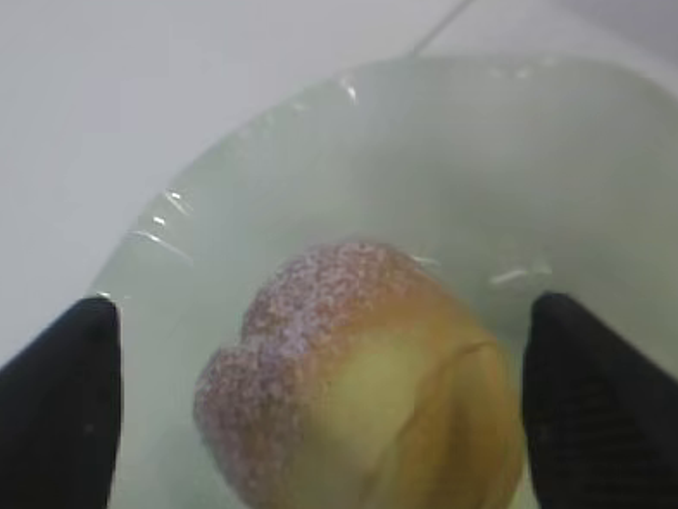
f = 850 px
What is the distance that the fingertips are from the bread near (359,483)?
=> Approximately 18 mm.
